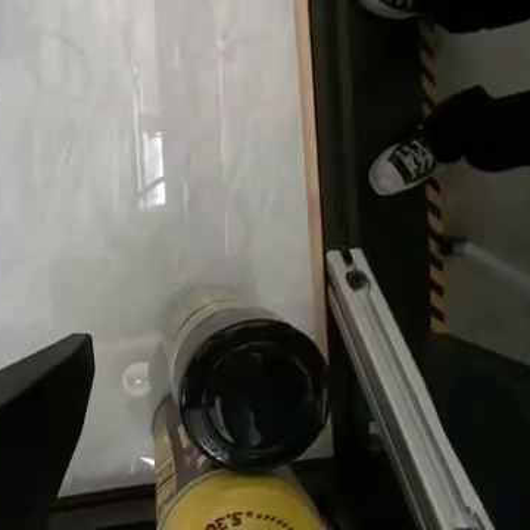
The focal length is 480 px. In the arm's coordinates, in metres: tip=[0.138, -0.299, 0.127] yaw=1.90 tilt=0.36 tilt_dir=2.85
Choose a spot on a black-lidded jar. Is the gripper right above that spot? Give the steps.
Black-lidded jar: at (248, 367)
Going straight down, the gripper lands at: (235, 333)
Gap right in the picture ≈ 0.003 m
Gap up in the picture ≈ -0.009 m
Picture right, in the arm's axes = (cos(yaw), sin(yaw)) = (cos(1.90), sin(1.90)) = (-0.323, 0.946)
Picture up, in the arm's axes = (-sin(yaw), cos(yaw)) = (-0.946, -0.323)
Move = gap right × picture right + gap up × picture up = 0.003 × (-0.323, 0.946) + (-0.009) × (-0.946, -0.323) = (0.008, 0.006) m
Target = tip + move = (0.138, -0.299) + (0.008, 0.006) = (0.146, -0.293) m
Distance to move = √(0.008² + 0.006²) = 0.010 m
Lined up (within 0.02 m)? 0.010 < 0.02, so yes
